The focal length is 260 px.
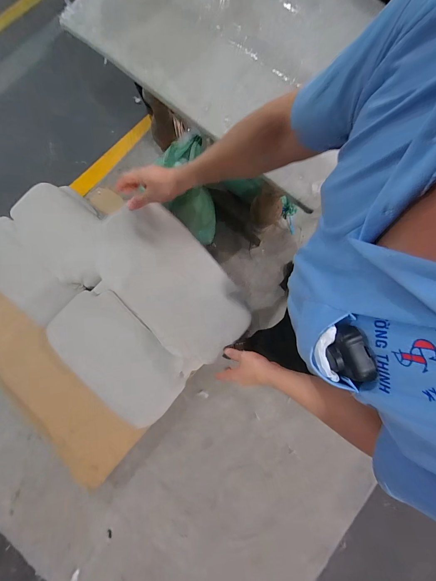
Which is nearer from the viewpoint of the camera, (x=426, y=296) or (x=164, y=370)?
(x=426, y=296)

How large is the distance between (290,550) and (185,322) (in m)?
1.349

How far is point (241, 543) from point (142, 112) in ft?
8.727

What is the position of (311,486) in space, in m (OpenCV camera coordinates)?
(0.446, 0.937, 1.254)

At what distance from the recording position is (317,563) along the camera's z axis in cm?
120.7

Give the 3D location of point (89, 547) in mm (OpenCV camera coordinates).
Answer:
(-600, 1197, 1222)

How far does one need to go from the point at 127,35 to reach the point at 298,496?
1.914 meters

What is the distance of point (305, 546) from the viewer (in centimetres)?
121.9

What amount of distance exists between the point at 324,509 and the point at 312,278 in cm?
141.4

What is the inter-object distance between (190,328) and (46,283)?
0.651 meters

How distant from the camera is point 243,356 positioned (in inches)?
22.97

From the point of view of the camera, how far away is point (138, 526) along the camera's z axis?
1258 millimetres

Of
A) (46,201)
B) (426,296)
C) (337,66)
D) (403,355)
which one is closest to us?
(426,296)

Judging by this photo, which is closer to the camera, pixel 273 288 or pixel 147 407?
pixel 147 407

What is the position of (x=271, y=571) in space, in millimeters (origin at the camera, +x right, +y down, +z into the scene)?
(247, 1302, 1213)

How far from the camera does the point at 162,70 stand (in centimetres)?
77.7

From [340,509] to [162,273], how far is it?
4.560 ft

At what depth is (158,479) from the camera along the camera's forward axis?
50.88 inches

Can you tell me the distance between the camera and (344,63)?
0.289 m

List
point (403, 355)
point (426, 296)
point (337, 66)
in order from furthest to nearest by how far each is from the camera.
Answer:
point (337, 66) → point (403, 355) → point (426, 296)

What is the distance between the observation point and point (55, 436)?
4.325 feet

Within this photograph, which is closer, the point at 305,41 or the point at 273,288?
the point at 305,41

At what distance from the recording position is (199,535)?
1233 millimetres
